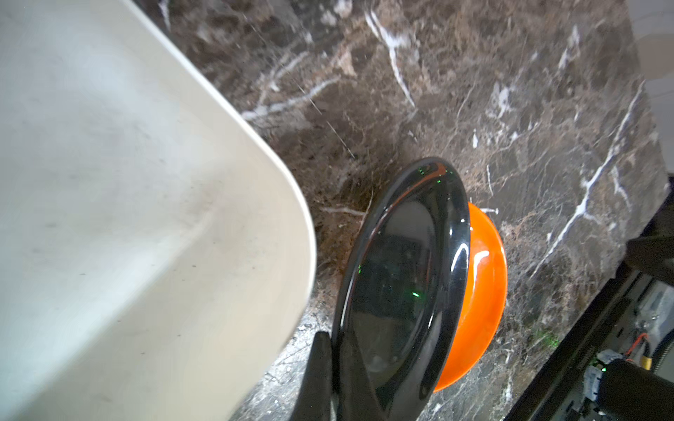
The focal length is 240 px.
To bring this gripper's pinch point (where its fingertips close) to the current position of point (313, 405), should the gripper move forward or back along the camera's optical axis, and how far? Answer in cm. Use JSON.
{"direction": "back", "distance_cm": 3.4}

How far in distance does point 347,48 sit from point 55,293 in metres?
0.220

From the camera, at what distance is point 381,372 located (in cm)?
12.5

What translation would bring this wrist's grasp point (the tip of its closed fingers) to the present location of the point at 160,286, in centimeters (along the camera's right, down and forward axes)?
(-10.2, -0.9, 4.6)

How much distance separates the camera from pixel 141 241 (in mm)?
135

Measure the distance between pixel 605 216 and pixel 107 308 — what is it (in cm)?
47.6

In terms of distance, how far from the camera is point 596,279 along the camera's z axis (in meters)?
0.285

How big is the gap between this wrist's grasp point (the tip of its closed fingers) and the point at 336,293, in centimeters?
8.6

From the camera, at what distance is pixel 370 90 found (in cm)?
17.5

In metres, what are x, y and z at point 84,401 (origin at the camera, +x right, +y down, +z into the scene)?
(-0.142, 0.101, 0.133)

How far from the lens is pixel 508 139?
22.1 cm

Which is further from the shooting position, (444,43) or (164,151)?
(444,43)

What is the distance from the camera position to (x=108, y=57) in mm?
124

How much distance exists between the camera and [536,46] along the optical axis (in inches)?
8.74

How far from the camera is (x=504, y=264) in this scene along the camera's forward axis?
8.20 inches

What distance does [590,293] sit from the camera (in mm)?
284

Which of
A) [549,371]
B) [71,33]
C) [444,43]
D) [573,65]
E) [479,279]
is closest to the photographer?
[71,33]

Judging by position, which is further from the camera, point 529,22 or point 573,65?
point 573,65

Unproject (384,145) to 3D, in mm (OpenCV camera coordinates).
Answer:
(39, -47, 182)

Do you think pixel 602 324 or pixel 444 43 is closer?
pixel 444 43

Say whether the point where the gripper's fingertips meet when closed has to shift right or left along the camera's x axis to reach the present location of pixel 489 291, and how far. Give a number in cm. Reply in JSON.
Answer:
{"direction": "right", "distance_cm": 14.2}

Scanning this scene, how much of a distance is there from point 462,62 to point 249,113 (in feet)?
0.586

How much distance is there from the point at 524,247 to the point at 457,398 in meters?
0.156

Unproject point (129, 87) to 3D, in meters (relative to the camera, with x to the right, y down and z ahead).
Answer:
(-0.111, -0.062, 0.128)

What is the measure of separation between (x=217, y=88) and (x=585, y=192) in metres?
0.375

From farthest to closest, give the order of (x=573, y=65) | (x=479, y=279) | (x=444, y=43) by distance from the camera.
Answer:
(x=573, y=65), (x=479, y=279), (x=444, y=43)
